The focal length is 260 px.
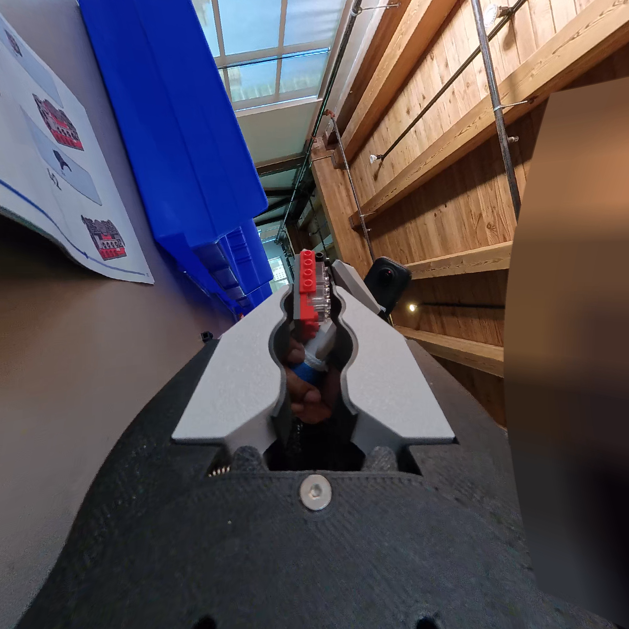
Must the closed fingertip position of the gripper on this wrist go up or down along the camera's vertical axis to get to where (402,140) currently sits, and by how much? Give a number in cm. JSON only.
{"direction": "up", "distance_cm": 234.7}

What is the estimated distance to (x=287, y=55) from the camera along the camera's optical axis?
3.155 metres

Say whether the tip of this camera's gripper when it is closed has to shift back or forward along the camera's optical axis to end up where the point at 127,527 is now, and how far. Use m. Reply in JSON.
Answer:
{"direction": "back", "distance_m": 0.104}

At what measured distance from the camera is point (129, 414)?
4.67 inches

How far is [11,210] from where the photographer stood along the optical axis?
0.059m

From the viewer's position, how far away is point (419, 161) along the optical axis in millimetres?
3018

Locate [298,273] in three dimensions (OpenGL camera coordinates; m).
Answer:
(-0.008, 0.021, -0.136)

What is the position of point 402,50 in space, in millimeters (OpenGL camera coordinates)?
(912, 2731, -2735)

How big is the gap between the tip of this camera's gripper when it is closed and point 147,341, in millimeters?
106

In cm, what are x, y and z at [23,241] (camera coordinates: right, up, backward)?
(-10.2, 2.5, -9.3)

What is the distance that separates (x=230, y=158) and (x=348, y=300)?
0.204 metres

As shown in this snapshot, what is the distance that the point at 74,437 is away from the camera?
86 mm

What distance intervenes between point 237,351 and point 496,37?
3437 millimetres

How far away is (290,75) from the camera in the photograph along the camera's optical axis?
137.87 inches

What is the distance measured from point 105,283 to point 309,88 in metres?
4.948

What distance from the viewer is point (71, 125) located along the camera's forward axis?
0.511 feet

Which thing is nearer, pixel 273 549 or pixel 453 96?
pixel 273 549

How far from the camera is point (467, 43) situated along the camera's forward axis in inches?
94.16

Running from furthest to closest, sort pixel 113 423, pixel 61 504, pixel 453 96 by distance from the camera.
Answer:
1. pixel 453 96
2. pixel 113 423
3. pixel 61 504

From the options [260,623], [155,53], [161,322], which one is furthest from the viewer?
[155,53]

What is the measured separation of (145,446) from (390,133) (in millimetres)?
4636

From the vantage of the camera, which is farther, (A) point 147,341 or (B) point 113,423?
(A) point 147,341

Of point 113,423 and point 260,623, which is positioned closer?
point 260,623

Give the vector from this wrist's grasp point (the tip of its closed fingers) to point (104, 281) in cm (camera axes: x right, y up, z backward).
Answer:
(-10.8, 0.1, 1.7)

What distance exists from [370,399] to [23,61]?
0.220 metres

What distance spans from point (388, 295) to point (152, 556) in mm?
279

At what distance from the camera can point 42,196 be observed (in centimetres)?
8.7
